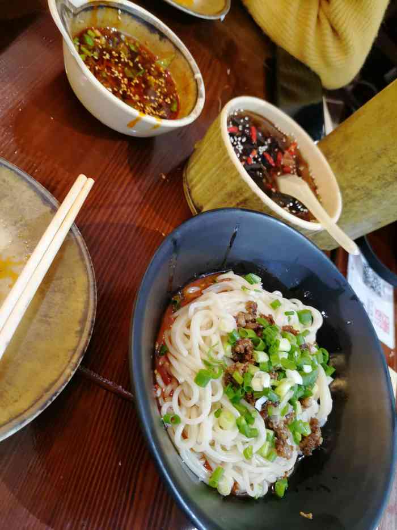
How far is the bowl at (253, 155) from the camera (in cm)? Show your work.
Edges: (183, 183), (338, 183)
Real span ≈ 13.5 cm
Span in pixels = 338 − 183 = 155 px
Focal length ≈ 400 px
Depth = focal length × real span ÷ span in pixels = 400 × 13.5 ÷ 155 = 34.8 cm
